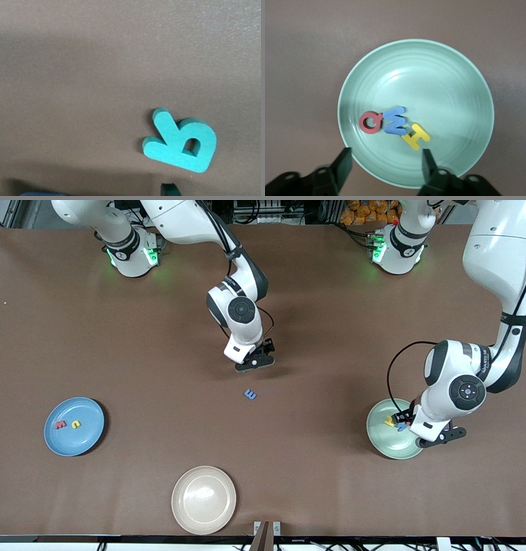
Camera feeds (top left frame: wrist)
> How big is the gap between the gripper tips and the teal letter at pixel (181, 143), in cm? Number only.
6.5
